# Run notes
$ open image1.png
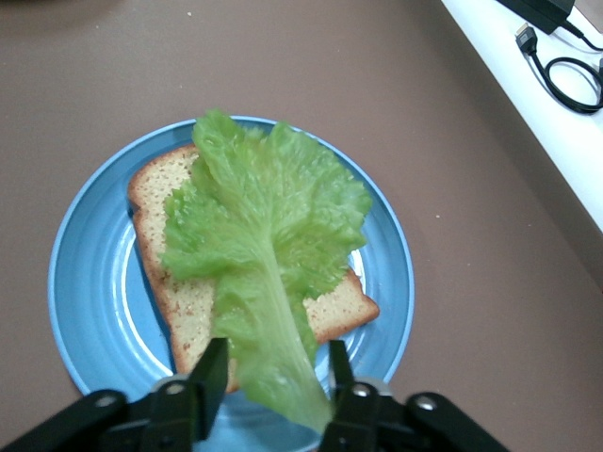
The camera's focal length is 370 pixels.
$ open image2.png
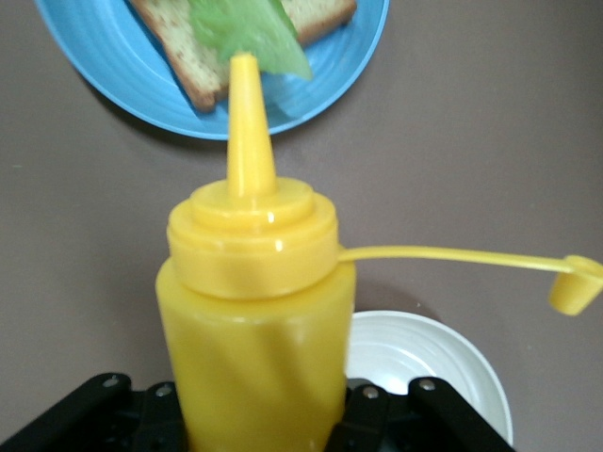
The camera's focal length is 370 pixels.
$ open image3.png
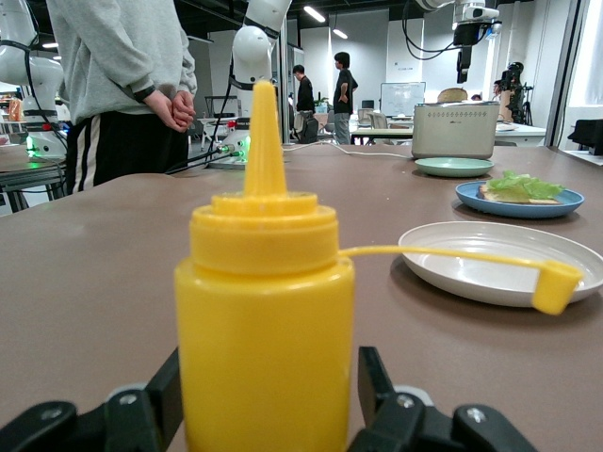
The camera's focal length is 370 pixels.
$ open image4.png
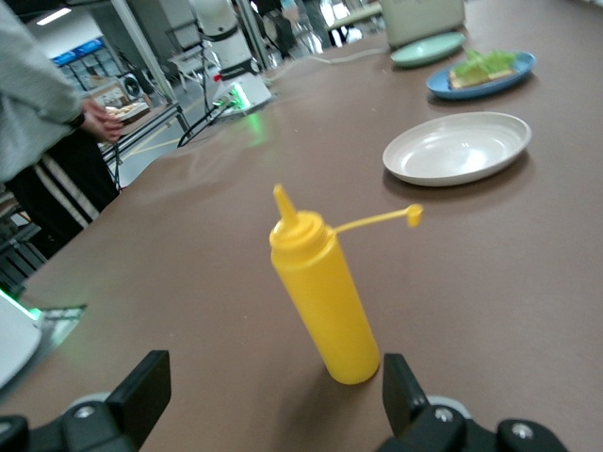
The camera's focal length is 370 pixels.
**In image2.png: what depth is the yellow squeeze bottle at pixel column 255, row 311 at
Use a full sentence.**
Along the camera's viewing axis, the yellow squeeze bottle at pixel column 255, row 311 is 8 cm out.

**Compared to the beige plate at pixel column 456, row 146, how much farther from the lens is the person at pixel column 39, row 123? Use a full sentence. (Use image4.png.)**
The person at pixel column 39, row 123 is more remote from the camera than the beige plate at pixel column 456, row 146 by 36 cm.

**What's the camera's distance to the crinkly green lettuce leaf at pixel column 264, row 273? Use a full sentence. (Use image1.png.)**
The crinkly green lettuce leaf at pixel column 264, row 273 lies at roughly 18 cm from the camera.

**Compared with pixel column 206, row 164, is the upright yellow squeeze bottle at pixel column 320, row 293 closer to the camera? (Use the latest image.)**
Yes.

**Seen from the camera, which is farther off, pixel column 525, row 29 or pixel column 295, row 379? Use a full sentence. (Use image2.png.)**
Of pixel column 525, row 29 and pixel column 295, row 379, the more remote from the camera is pixel column 525, row 29.

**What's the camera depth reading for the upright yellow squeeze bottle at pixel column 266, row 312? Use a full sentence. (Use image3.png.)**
The estimated depth of the upright yellow squeeze bottle at pixel column 266, row 312 from the camera is 10 cm.

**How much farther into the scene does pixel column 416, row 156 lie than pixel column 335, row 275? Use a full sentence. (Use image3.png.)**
Pixel column 416, row 156 sits deeper in the scene than pixel column 335, row 275, by 113 cm.

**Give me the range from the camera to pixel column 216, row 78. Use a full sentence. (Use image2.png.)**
Along the camera's viewing axis, pixel column 216, row 78 is 22 cm out.

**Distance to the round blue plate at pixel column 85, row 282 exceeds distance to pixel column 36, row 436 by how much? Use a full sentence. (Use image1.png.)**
Measured from the camera, the round blue plate at pixel column 85, row 282 sits behind pixel column 36, row 436 by 9 cm.

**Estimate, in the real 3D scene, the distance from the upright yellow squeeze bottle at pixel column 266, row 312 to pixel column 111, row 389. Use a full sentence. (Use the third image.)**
As the crow flies, the upright yellow squeeze bottle at pixel column 266, row 312 to pixel column 111, row 389 is 20 cm.

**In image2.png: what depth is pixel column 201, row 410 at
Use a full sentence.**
From where the picture was taken, pixel column 201, row 410 is about 9 cm away.

